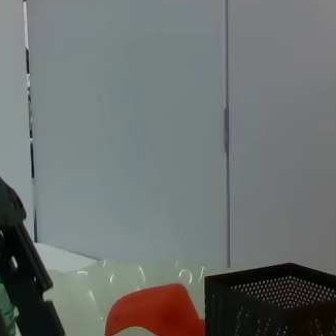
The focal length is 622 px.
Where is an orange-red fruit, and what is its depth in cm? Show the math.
Position in the image: (154, 316)
Opposite edges: (109, 314), (197, 314)
Apparent size = 197 − 109 = 88 px
Actual size ≈ 7.3 cm
Distance from the camera = focal length × actual size / apparent size = 622 × 7.3 / 88 = 51.6 cm
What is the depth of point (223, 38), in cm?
66.0
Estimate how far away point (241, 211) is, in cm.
66.5
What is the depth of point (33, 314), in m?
0.351
